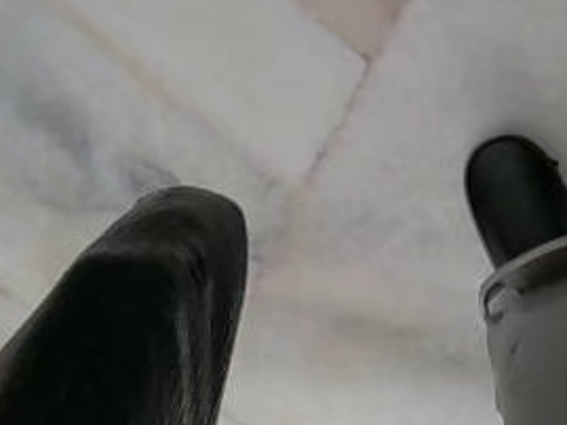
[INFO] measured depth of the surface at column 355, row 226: 0.65 meters
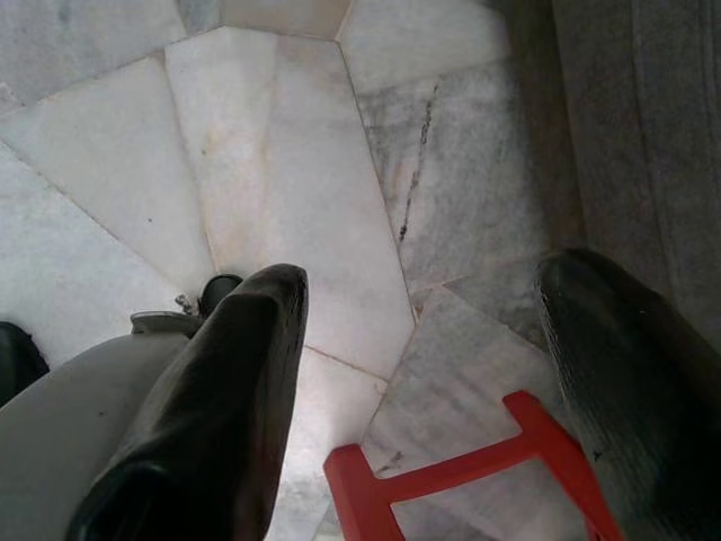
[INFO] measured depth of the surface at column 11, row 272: 0.60 meters
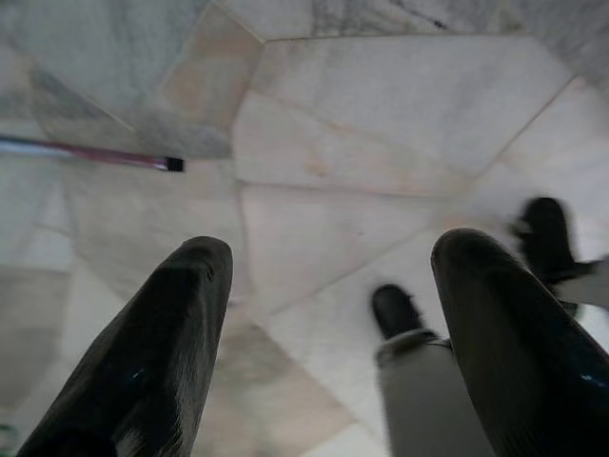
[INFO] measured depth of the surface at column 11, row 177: 0.71 meters
